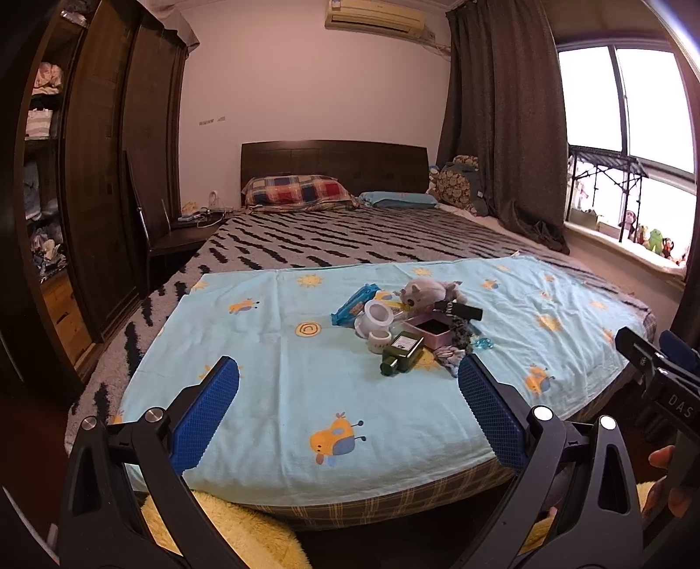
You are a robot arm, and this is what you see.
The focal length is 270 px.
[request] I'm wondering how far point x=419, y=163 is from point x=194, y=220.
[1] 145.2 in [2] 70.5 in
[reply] 2
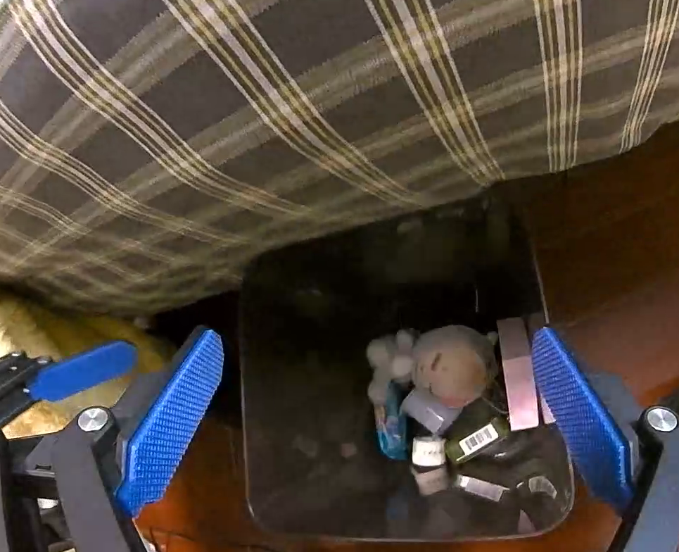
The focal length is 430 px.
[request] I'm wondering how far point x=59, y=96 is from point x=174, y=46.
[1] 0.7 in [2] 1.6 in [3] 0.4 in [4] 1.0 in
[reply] 2
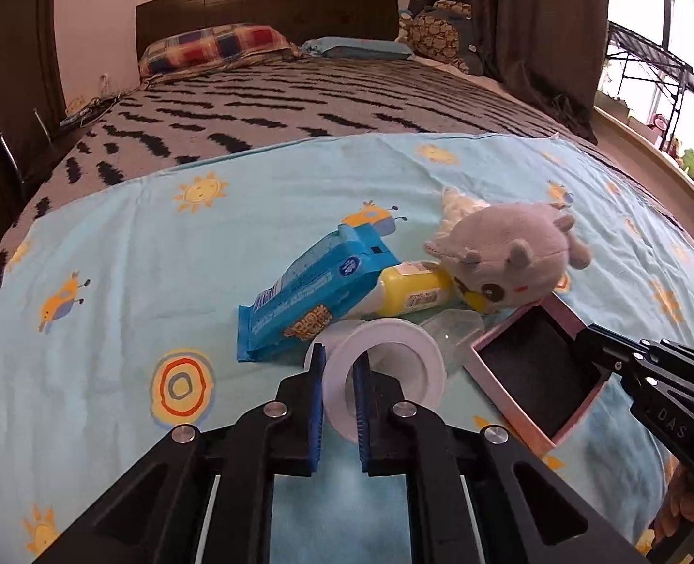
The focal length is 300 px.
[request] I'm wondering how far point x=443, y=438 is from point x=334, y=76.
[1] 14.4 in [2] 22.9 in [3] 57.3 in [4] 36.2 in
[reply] 4
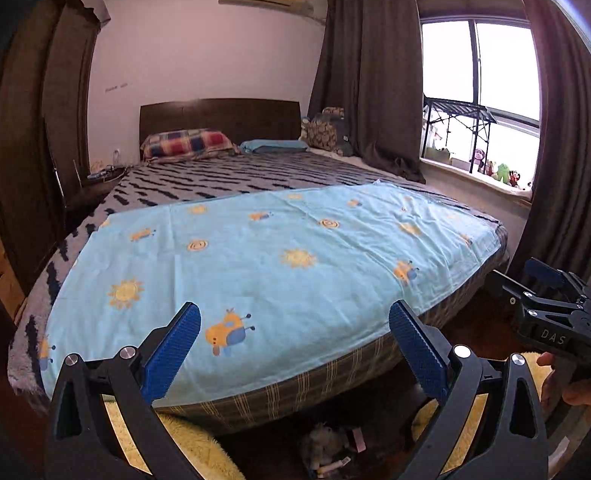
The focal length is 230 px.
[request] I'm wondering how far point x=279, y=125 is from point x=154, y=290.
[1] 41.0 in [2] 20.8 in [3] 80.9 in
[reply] 3
